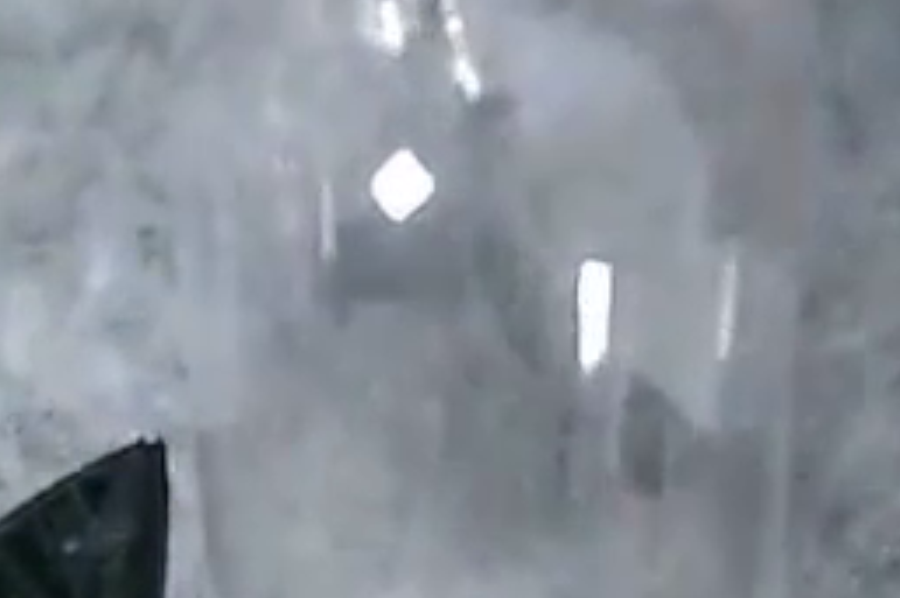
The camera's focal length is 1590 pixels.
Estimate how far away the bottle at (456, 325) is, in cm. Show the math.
Physical span ≈ 5.2 cm
Edge pixels: (194, 325), (793, 325)
Span in the image = 793 - 194 = 599 px
Depth = focal length * physical span / span in the image = 1590 * 5.2 / 599 = 13.8 cm
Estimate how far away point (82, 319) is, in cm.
14.0
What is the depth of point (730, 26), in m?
0.128
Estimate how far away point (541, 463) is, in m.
0.145
